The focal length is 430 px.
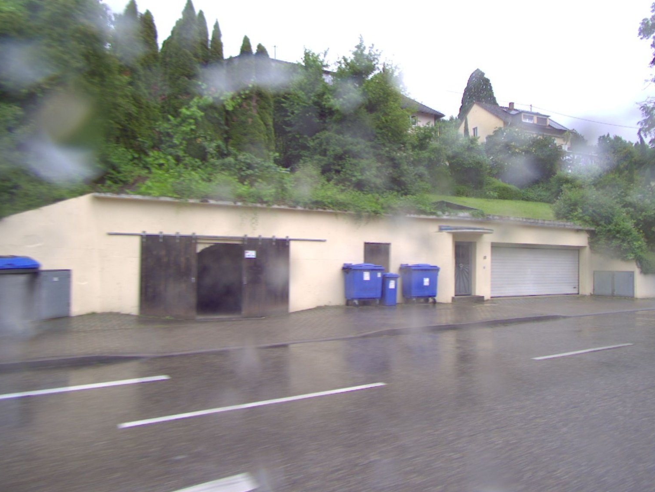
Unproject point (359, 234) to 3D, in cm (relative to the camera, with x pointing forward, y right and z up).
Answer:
(1451, 111, 38)

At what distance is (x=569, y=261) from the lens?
20374 millimetres

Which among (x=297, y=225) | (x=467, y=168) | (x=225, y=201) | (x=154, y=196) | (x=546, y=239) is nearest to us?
(x=154, y=196)

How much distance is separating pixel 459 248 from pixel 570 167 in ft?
84.3

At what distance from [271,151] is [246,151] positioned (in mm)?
1332

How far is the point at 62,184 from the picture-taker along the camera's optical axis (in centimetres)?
1030

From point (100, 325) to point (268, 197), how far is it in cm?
574

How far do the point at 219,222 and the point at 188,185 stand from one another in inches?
52.2

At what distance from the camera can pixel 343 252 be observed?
14230mm

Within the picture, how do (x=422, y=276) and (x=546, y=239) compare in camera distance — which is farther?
(x=546, y=239)

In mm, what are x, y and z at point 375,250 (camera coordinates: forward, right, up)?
(14858, 1675, -149)

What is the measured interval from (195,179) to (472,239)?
1042cm

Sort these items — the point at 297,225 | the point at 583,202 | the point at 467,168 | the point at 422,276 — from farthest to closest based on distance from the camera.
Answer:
1. the point at 467,168
2. the point at 583,202
3. the point at 422,276
4. the point at 297,225

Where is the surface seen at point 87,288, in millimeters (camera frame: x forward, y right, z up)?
(10888, -6195, -1068)

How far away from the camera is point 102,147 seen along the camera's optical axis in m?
12.3

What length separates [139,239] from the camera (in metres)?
11.6

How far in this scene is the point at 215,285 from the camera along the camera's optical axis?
19274 millimetres

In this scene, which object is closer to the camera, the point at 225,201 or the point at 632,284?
the point at 225,201

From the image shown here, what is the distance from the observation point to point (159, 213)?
11819 millimetres

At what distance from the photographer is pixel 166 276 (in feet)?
38.8

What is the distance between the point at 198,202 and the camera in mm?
12265

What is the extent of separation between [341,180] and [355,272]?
4017mm
